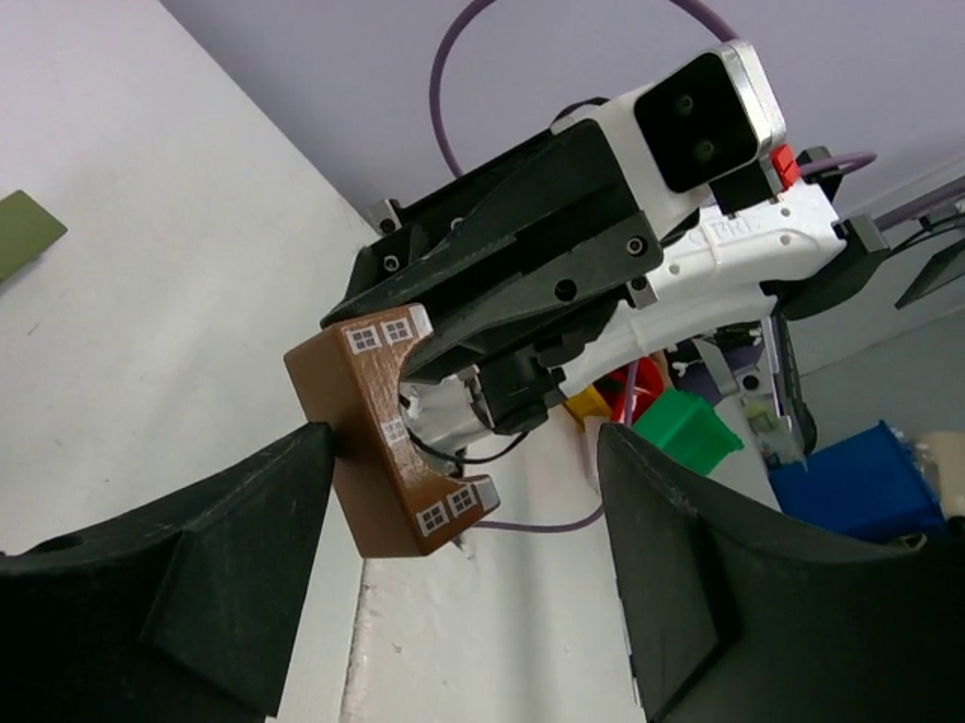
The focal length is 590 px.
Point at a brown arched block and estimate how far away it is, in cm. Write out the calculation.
Pixel: (403, 508)
Opposite edges: (349, 321), (437, 547)
Size in the image = √((437 - 349)² + (547 - 321)²) = 243 px
Real size ≈ 6.4 cm
Distance from the camera = focal length · real size / size in the image = 590 · 6.4 / 243 = 15.5 cm
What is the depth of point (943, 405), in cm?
228.5
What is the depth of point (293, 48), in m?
0.62
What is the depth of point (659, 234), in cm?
26.2
